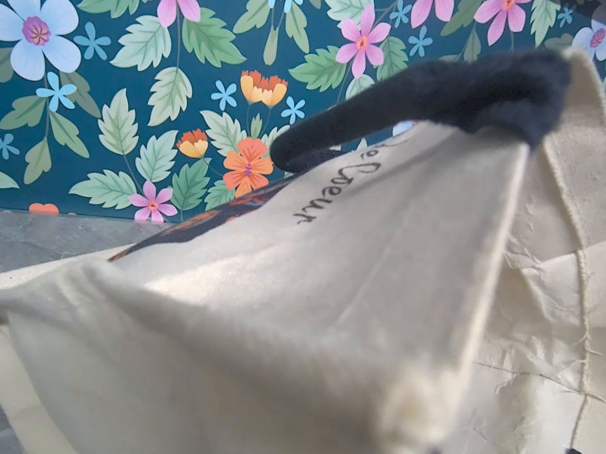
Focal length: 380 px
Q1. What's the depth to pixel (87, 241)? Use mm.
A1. Estimated at 421 mm.

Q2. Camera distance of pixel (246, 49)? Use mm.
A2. Maybe 473 mm.

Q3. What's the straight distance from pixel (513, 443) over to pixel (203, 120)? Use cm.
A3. Looks like 44.5 cm.

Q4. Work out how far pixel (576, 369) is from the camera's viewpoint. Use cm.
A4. Roughly 23.3 cm.

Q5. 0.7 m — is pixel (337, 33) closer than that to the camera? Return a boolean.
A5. true

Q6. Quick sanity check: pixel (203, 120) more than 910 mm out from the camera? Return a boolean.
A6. false

